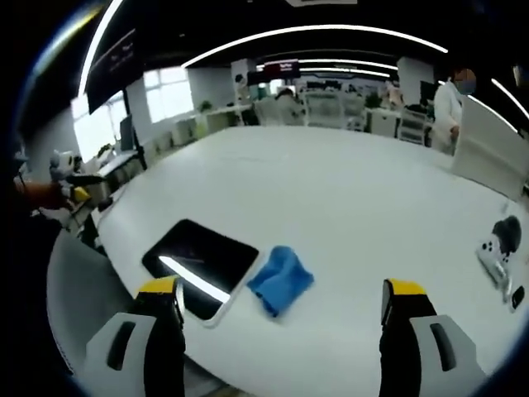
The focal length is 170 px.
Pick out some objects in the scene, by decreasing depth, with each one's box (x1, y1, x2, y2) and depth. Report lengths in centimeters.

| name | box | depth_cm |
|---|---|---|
| white office chair | [172, 118, 197, 147] | 432.5 |
| white office chair | [156, 131, 173, 155] | 424.4 |
| green potted plant | [198, 100, 213, 113] | 404.4 |
| white office chair | [142, 139, 159, 166] | 391.2 |
| green potted plant | [365, 93, 382, 108] | 250.9 |
| white office chair | [255, 97, 283, 126] | 231.8 |
| white office chair | [341, 93, 366, 132] | 208.0 |
| white office chair | [304, 91, 345, 128] | 173.8 |
| black tablet | [142, 219, 258, 321] | 28.1 |
| blue cloth | [247, 246, 314, 318] | 23.2 |

